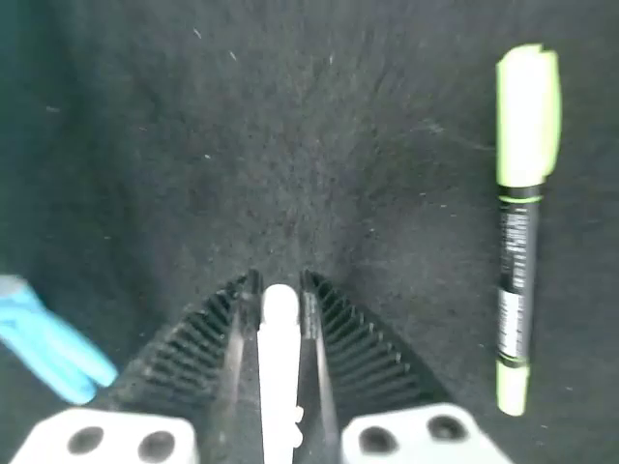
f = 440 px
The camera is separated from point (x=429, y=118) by 14 cm.
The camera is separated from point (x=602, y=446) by 19 cm.
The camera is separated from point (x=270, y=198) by 15 cm.
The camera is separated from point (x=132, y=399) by 8 cm.
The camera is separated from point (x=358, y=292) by 17 cm.
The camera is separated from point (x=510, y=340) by 16 cm.
